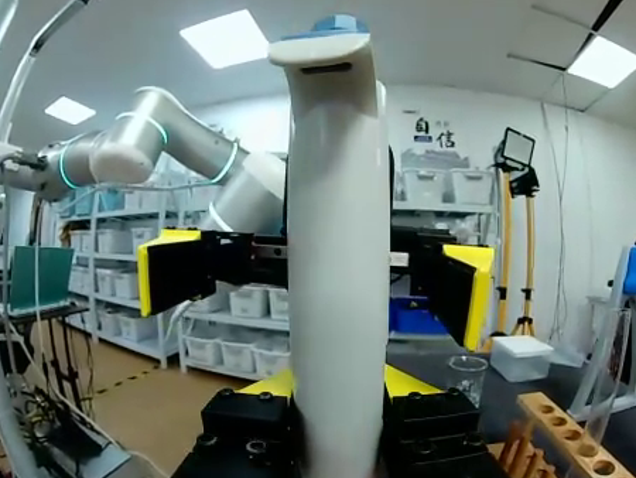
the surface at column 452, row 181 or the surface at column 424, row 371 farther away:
the surface at column 452, row 181
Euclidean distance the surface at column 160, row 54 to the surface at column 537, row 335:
4.09 m
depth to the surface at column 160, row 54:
1.96 m
